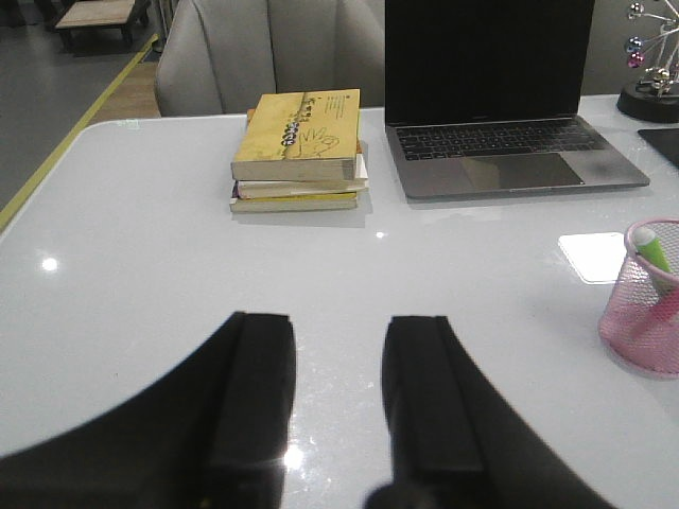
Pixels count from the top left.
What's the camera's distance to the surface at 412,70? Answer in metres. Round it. Looks like 0.76 metres.
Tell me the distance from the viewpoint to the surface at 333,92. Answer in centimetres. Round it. 75 centimetres or so.
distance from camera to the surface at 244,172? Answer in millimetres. 605 millimetres.
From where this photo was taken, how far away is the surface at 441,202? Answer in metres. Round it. 0.63 metres.
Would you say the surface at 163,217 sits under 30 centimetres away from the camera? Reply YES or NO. NO
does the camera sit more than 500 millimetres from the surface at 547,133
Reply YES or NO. YES
